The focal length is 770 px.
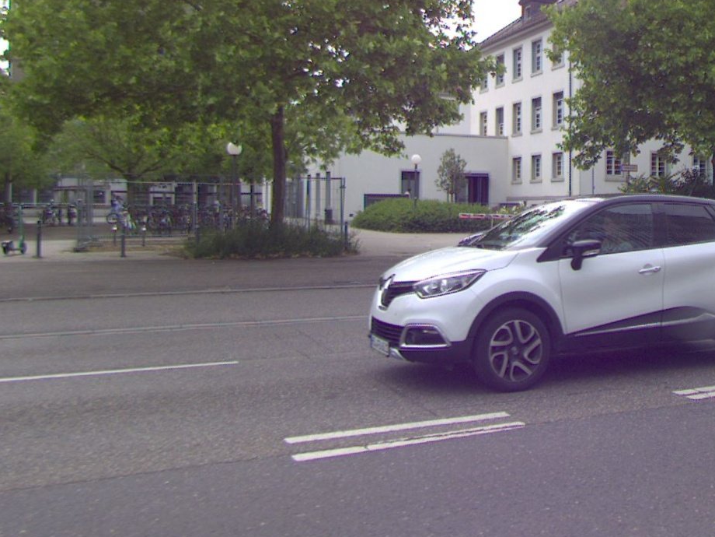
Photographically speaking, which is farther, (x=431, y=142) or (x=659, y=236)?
(x=431, y=142)

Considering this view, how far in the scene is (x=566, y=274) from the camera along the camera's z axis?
6.14m

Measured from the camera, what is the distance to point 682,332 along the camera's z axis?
6644 millimetres

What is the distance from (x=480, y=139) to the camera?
46.4m

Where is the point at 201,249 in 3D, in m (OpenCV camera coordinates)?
(-3.61, -0.48, 19.56)

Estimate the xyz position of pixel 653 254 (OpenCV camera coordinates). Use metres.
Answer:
(2.60, -0.10, 6.42)

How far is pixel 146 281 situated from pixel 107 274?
4.38 ft

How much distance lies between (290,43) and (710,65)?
34.8 feet

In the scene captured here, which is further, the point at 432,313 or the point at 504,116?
the point at 504,116

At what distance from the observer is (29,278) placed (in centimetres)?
1487

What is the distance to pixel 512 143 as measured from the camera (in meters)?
45.7

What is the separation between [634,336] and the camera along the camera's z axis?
6.37m

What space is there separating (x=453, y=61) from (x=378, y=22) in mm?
2093

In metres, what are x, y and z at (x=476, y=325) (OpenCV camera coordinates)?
(0.95, 0.44, 6.08)

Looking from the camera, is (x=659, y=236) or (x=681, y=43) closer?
(x=659, y=236)

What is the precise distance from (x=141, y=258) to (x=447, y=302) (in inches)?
513

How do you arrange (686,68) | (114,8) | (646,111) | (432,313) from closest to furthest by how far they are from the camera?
1. (432,313)
2. (114,8)
3. (686,68)
4. (646,111)

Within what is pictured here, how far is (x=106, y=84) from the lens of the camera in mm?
18579

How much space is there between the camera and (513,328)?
613cm

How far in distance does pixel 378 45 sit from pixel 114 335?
8260 mm

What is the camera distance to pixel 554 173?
134 feet

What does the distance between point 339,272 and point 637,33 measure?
1406 centimetres

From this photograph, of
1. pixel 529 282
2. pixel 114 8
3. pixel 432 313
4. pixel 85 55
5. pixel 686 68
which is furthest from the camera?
pixel 686 68
